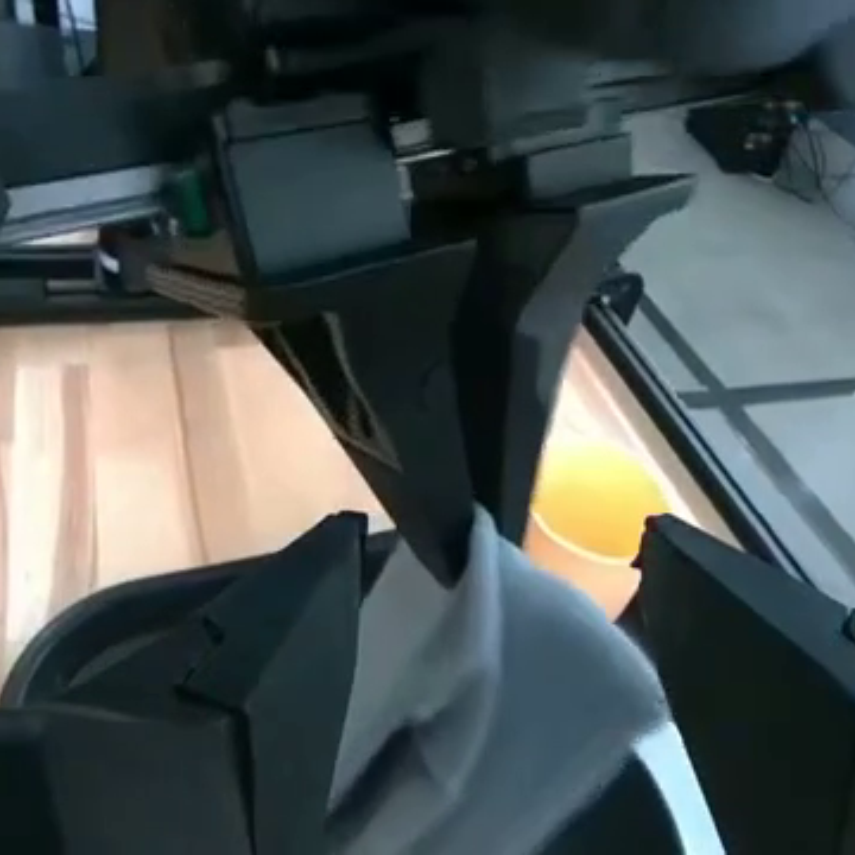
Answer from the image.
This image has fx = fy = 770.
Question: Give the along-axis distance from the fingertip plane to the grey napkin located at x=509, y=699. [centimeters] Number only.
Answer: 0.5

